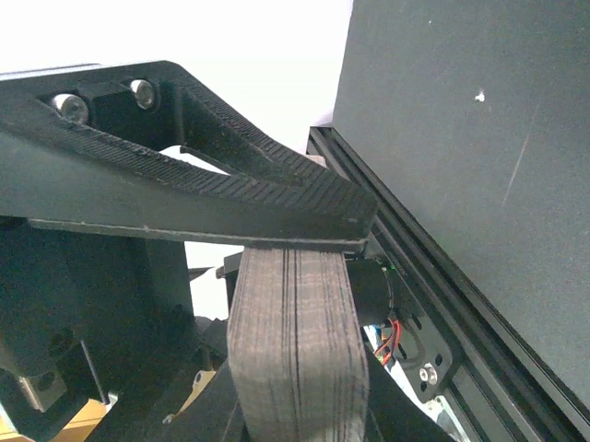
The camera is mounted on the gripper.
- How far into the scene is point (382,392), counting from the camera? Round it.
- It's about 7 cm away.
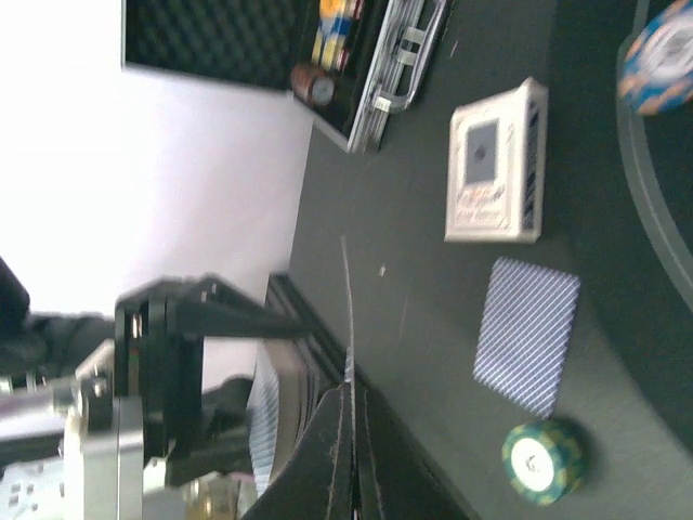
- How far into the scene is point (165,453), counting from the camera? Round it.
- It's about 23 cm away.
